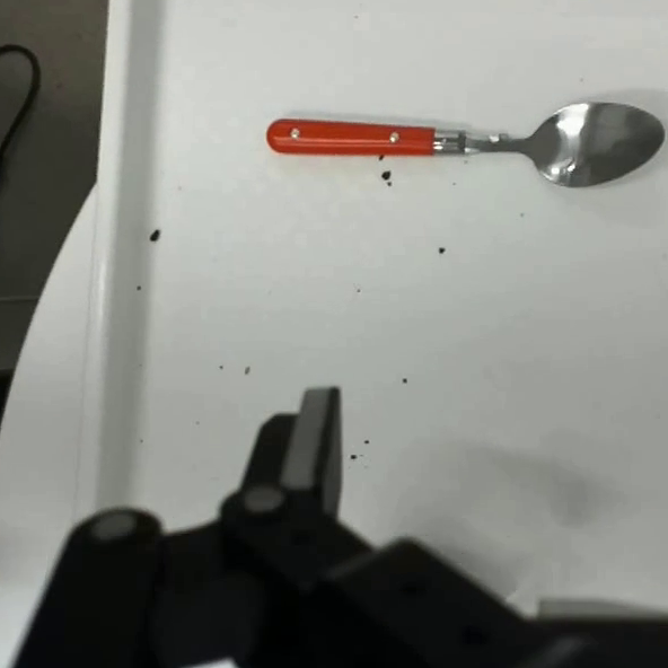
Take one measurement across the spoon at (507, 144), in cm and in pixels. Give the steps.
Actual span ≈ 19.2 cm
Edges: (269, 144), (661, 144)
Span in the image = 661 − 269 = 392 px
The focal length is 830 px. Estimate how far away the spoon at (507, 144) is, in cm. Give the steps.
Depth = focal length × actual span ÷ span in the image = 830 × 19.2 ÷ 392 = 40.7 cm
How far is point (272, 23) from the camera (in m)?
0.428
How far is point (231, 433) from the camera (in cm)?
43.7
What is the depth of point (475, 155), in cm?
41.6
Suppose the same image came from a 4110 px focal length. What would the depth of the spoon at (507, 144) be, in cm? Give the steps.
Depth = focal length × actual span ÷ span in the image = 4110 × 19.2 ÷ 392 = 201.3 cm
